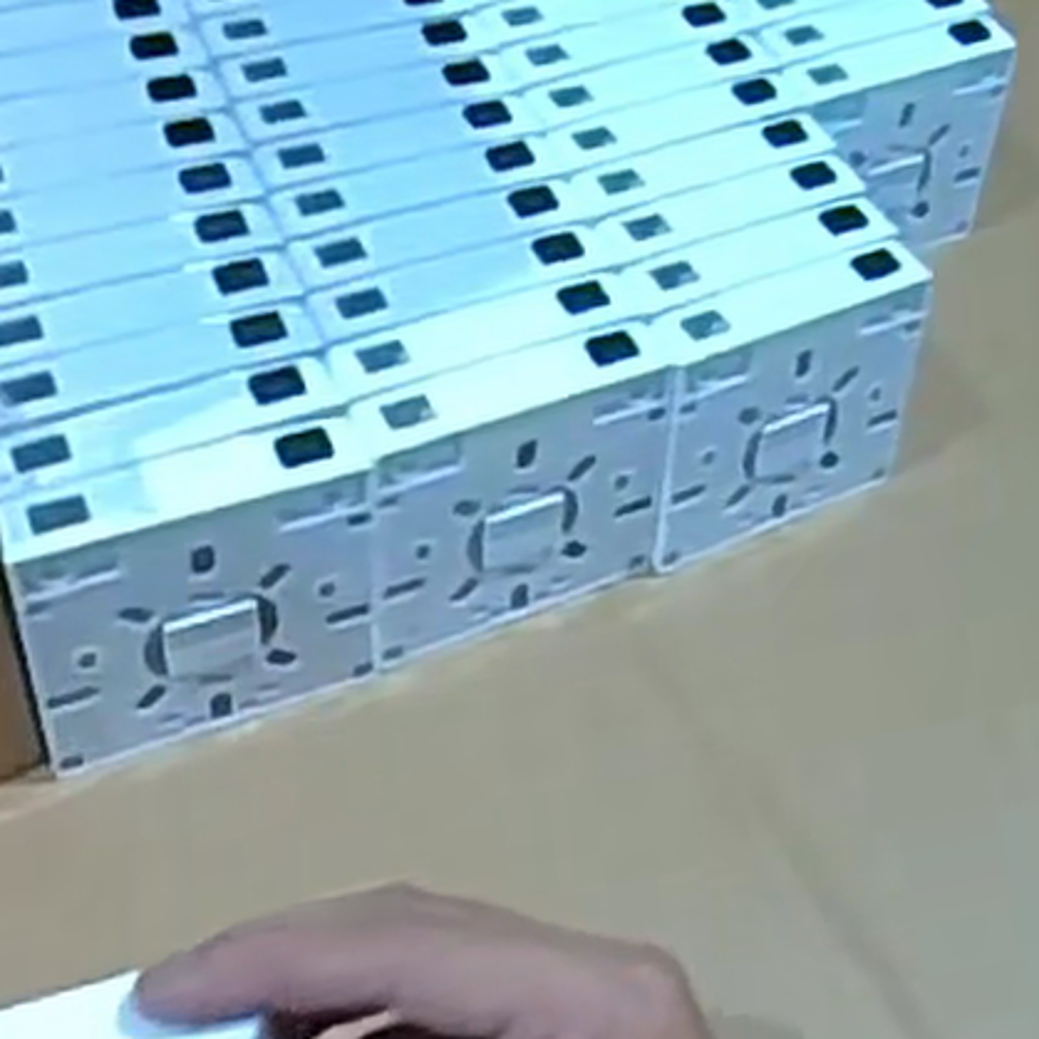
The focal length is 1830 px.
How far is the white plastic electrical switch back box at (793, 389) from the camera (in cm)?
53.9
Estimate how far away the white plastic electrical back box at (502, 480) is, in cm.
50.3
